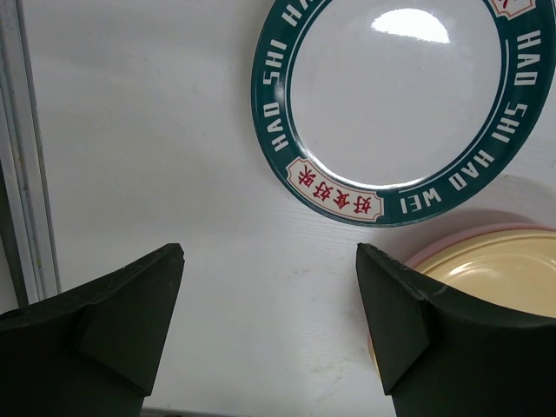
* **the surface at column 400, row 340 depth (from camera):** 95mm
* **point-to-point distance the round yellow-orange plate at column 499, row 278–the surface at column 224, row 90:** 256mm
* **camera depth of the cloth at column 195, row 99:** Can't see any cloth
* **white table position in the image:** column 130, row 130
